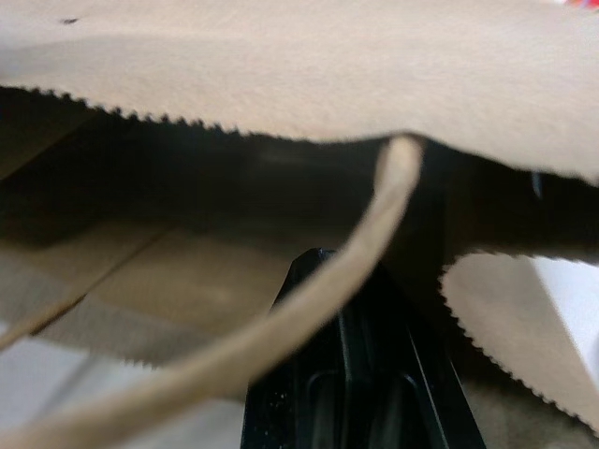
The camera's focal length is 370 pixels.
Out of the spot at (276, 355) and the spot at (124, 419), which one is the farther away?
Answer:
spot at (124, 419)
How far does the camera sit from the spot at (193, 381), in cm? Digits only.
Answer:
8.3
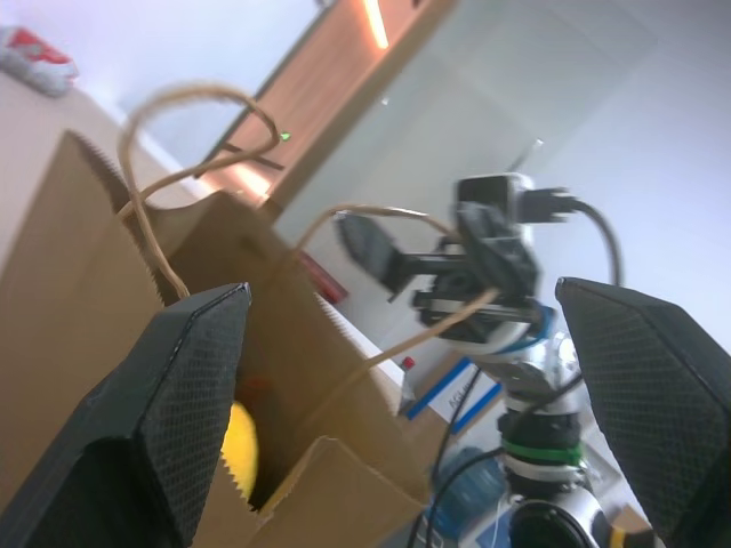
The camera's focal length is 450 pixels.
Out of the spot at (626, 425) and the spot at (279, 263), which one is the farther away?
Answer:
spot at (279, 263)
How far does the camera sit from the spot at (9, 58), in cm? Digits only.
Answer:
59.6
